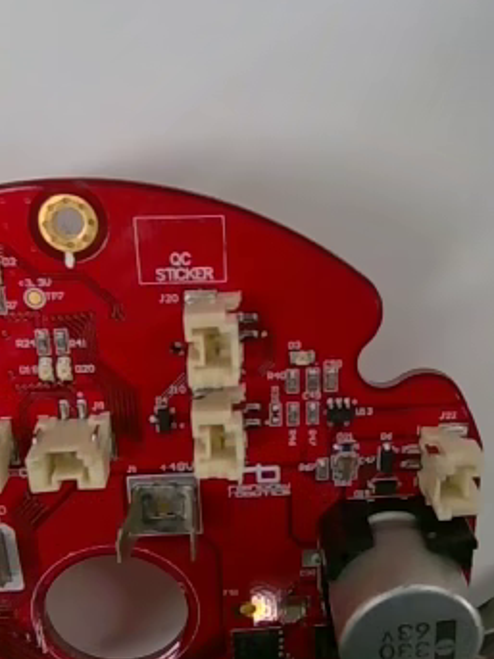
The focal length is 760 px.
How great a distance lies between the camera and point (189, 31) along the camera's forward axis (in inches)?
3.91

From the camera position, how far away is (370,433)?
93mm

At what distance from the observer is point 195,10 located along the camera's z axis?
0.099m

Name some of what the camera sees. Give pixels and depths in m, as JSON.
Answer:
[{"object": "round red circuit board", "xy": [145, 498], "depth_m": 0.093}]

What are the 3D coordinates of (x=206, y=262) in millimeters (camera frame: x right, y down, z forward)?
(-4, -8, 87)

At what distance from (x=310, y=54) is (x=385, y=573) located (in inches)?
2.65

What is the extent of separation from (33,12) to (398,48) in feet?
0.156

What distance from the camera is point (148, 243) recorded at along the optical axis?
8.8cm

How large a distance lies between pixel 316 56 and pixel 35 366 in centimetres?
5.4

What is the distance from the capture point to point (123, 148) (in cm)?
10.2

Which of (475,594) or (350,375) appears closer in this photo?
(350,375)

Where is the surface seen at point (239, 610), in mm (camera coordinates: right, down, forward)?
(-1, 37, 99)

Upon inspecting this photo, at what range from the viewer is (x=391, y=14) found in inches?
4.01

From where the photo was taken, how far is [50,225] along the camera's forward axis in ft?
0.284

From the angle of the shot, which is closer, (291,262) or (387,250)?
(291,262)

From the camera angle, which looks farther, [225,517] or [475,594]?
[475,594]

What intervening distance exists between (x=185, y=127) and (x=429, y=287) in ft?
0.139

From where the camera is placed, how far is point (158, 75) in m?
0.100
